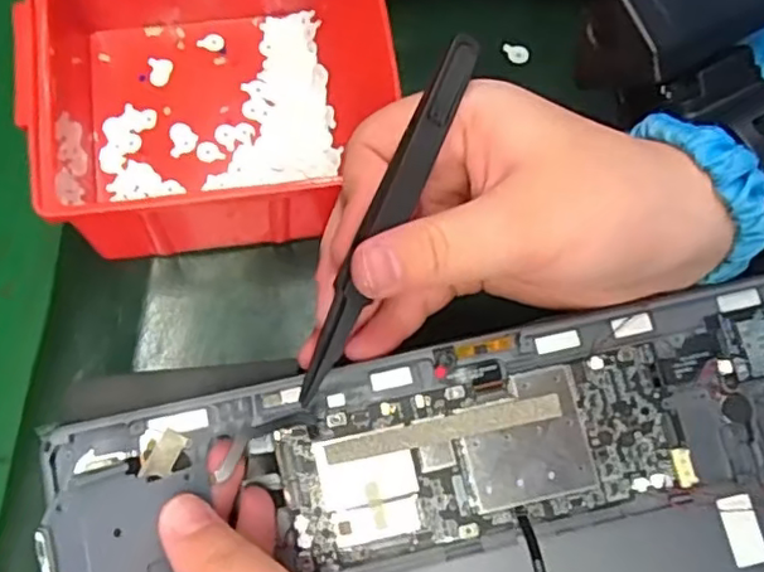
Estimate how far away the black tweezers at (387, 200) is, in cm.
20.8
